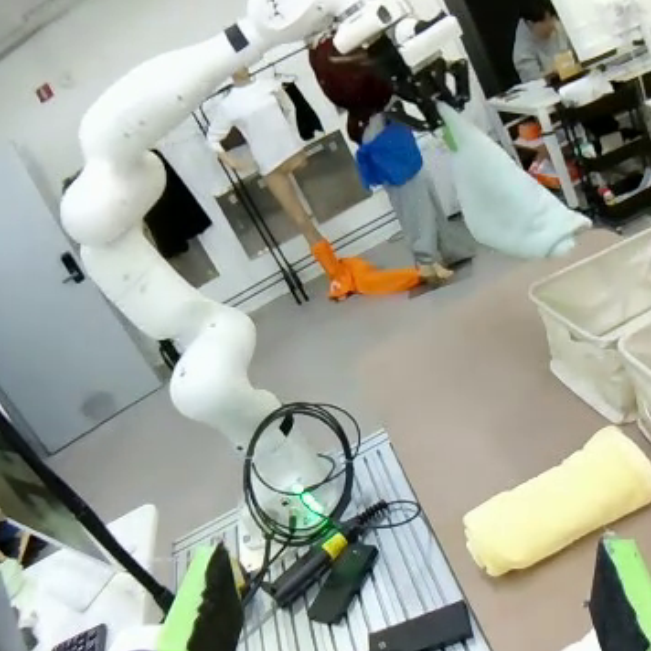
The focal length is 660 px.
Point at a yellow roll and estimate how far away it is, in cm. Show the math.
Pixel: (606, 481)
Endpoints: (476, 558), (642, 455)
Span in pixels = √((642 - 476)² + (558 - 455)²) = 195 px
Physical span ≈ 21.4 cm
Depth = focal length · physical span / span in pixels = 660 · 21.4 / 195 = 72.4 cm
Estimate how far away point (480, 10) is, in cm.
433.0
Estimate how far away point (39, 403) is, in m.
3.98
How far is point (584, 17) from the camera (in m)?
3.02
